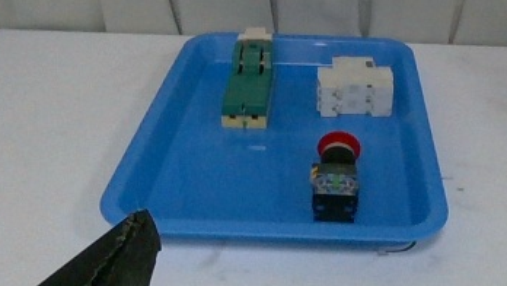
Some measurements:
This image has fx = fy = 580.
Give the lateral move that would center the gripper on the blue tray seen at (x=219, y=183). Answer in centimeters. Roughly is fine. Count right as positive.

-10

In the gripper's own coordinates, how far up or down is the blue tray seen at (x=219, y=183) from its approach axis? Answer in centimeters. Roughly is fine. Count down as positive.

25

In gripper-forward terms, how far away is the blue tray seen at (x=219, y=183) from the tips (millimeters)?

323

